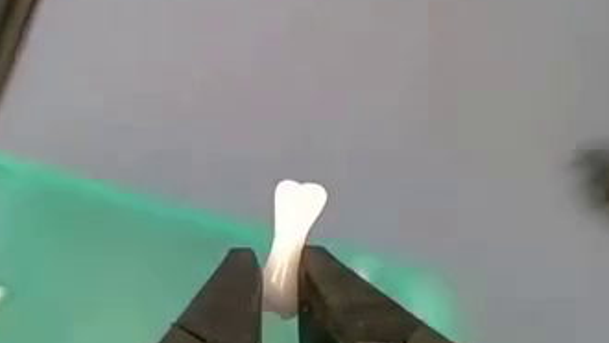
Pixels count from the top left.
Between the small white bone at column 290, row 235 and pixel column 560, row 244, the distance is 5.5 in.
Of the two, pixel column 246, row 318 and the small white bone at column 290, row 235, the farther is the small white bone at column 290, row 235.
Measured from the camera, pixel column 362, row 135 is 9.1 in away.
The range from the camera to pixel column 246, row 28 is 9.5 in.
